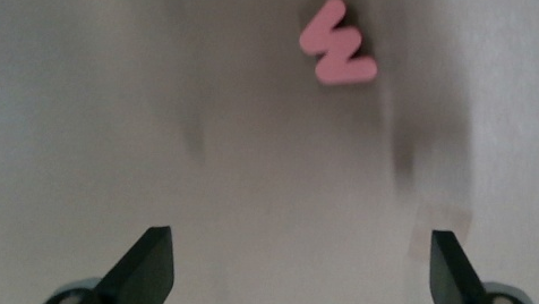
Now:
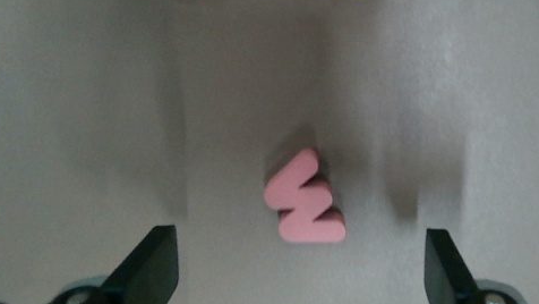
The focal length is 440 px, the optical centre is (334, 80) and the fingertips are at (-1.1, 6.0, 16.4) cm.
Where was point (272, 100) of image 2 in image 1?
out of view
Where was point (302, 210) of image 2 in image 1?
[336, 52]
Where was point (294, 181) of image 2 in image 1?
[326, 25]
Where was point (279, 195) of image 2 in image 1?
[313, 40]
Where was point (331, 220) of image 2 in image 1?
[362, 58]
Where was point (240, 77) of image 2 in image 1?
out of view
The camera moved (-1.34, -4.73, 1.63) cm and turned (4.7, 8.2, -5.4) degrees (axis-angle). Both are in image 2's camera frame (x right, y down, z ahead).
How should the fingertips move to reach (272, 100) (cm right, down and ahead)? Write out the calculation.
Same point in image 1: out of view, so can't triangulate
Estimated depth ≈ 16.9 cm
Right of the camera = (x − centre x) × depth ÷ focal length = (272 − 334) × 16.9 ÷ 440 = -2.4 cm
Down from the camera = (y − centre y) × depth ÷ focal length = (100 − 80) × 16.9 ÷ 440 = 0.8 cm
From the fingertips = (right, down, depth) − fingertips = (-2.4, 0.8, 16.9) − (-1.1, 6.0, 16.4) = (-1.3, -5.2, 0.5) cm
Between the fingers? no
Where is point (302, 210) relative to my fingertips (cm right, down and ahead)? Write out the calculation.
Same point in image 1: (336, 52)
Lens distortion: small
Corrected for the turn = (336, 52) rotated by (-4.7, -8.2, 5.4) degrees = (274, 85)
Disparity in y = 85 − 210 = -125 px
Pixels from centre = 85 − 80 = 5 px
Depth = (focal length × move down − pixels from centre × move ahead) ÷ disparity = (440 × (-4.73) − 5 × 1.63) ÷ (-125) = (-2081.2 − 8.15) ÷ (-125) = -2089.35 ÷ (-125) = 16.7 cm
Right of the camera = (x − centre x) × depth ÷ focal length = (302 − 334) × 16.7 ÷ 440 = -1.2 cm
Down from the camera = (y − centre y) × depth ÷ focal length = (210 − 80) × 16.7 ÷ 440 = 4.9 cm
From the fingertips = (right, down, depth) − fingertips = (-1.2, 4.9, 16.7) − (-1.1, 6.0, 16.4) = (-0.1, -1.1, 0.3) cm
Between the fingers? yes
